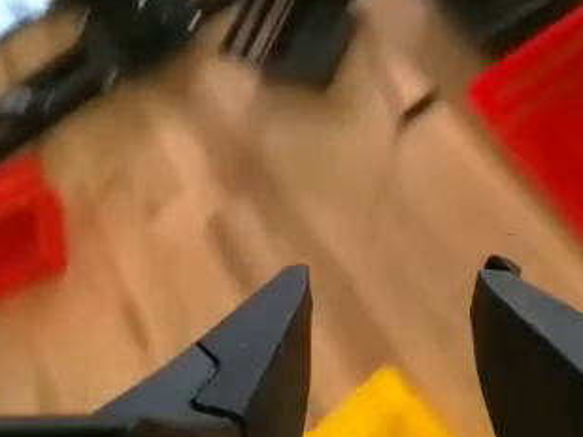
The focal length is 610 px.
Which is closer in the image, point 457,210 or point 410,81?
point 457,210

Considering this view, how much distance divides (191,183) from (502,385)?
0.531m

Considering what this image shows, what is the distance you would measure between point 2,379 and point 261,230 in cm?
27.5

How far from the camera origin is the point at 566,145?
1.569ft

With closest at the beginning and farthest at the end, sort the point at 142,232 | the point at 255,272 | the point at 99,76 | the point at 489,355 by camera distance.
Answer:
the point at 489,355, the point at 255,272, the point at 142,232, the point at 99,76

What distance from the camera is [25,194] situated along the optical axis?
621 millimetres

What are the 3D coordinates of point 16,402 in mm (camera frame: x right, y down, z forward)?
(-243, 163, 571)

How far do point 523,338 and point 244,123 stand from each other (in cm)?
54.6

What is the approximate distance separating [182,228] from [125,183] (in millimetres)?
91

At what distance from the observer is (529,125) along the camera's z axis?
0.496 metres

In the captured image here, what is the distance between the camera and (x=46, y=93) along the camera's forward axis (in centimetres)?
69.2

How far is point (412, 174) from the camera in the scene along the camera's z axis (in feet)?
1.719

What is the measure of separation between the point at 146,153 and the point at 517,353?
0.588 m

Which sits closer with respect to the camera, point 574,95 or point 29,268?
point 574,95

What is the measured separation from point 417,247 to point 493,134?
119 mm

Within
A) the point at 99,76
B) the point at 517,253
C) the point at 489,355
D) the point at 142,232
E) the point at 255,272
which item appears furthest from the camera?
the point at 99,76

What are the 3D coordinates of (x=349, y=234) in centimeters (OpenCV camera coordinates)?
(5.1, 1.3, 52.3)

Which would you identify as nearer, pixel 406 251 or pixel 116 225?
pixel 406 251

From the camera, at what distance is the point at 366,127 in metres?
0.559

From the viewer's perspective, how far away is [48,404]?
1.833 ft

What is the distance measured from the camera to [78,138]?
679 mm

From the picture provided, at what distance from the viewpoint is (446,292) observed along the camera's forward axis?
47.5 centimetres

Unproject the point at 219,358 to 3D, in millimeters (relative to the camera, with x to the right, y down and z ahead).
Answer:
(-8, 16, 71)
